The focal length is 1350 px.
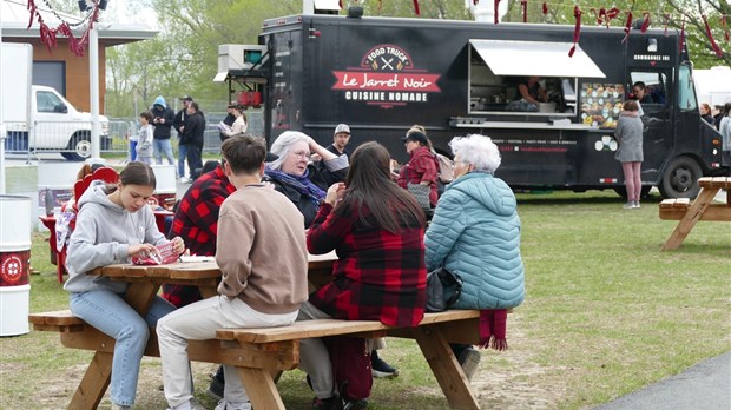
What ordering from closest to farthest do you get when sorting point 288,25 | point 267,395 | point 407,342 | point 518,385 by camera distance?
point 267,395 → point 518,385 → point 407,342 → point 288,25

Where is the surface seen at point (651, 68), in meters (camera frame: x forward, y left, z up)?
(23.81, -5.03, 2.40)

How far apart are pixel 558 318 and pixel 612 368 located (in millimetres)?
2046

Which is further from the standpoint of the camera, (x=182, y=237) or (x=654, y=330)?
(x=654, y=330)

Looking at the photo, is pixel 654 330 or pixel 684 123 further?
pixel 684 123

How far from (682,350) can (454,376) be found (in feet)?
7.75

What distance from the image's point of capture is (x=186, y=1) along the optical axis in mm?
62344

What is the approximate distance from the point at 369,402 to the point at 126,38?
36739 mm

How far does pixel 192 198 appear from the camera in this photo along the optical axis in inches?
297

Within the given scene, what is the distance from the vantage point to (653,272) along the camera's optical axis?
45.5ft

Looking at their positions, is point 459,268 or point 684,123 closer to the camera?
point 459,268

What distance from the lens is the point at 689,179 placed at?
80.0 feet

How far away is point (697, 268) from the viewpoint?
14.2 metres

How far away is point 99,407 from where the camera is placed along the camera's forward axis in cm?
773

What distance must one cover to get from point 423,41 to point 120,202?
1542 cm

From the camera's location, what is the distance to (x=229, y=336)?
6625 mm

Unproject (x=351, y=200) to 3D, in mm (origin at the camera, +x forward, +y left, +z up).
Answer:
(7148, 72, 22)

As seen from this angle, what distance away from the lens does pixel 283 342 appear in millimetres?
6637

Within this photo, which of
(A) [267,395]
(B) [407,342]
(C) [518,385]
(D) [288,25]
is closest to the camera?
(A) [267,395]

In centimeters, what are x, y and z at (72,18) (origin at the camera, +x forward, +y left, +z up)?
(1914, 414, 264)

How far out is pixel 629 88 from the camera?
23.7m

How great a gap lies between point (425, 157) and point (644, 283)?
2534 millimetres

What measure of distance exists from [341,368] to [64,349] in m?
2.77
